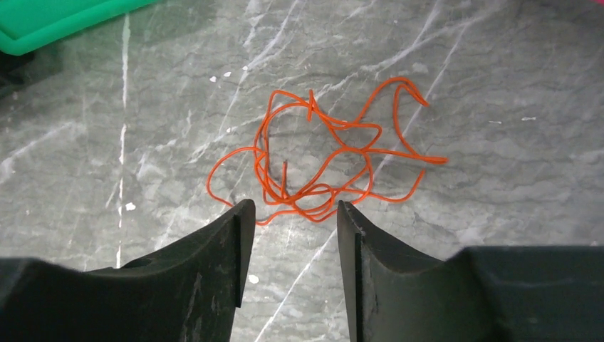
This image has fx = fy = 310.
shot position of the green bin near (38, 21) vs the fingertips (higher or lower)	higher
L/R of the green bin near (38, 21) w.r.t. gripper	left
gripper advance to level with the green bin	10.6 centimetres
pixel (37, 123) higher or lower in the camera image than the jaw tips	higher
